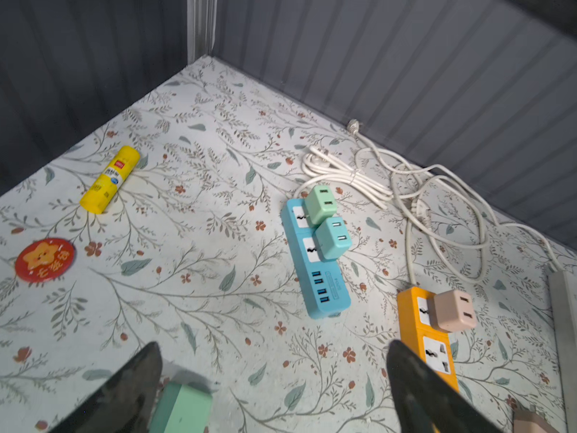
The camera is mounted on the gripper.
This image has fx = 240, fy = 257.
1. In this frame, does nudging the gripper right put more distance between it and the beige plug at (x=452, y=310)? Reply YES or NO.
NO
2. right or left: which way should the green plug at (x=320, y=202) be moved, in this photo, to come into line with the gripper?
left
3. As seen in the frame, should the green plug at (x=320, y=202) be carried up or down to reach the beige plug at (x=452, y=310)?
down
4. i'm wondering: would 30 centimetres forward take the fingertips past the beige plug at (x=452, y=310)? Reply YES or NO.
YES
